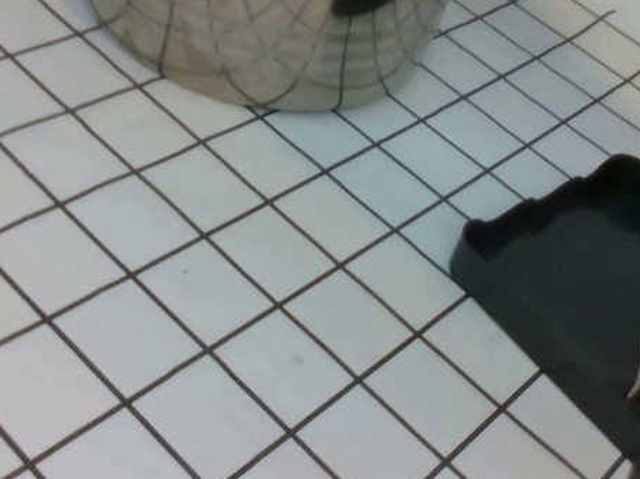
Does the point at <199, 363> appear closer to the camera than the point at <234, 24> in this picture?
Yes.
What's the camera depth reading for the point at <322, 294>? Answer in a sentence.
The estimated depth of the point at <322, 294> from the camera is 38.2 centimeters.
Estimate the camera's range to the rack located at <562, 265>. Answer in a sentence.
From where the picture was taken, the rack located at <562, 265> is about 42.8 centimeters away.
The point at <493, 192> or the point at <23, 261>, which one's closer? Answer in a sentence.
Of the point at <23, 261> and the point at <493, 192>, the lower depth value goes to the point at <23, 261>.
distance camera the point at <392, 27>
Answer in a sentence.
The distance from the camera to the point at <392, 27> is 44.4 centimeters.
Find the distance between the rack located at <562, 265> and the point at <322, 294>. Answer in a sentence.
As the crow flies, the rack located at <562, 265> to the point at <322, 294> is 12.9 centimeters.
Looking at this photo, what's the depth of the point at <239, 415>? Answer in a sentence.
The point at <239, 415> has a depth from the camera of 33.0 centimeters.
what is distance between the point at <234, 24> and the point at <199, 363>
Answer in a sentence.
The point at <234, 24> and the point at <199, 363> are 16.5 centimeters apart.
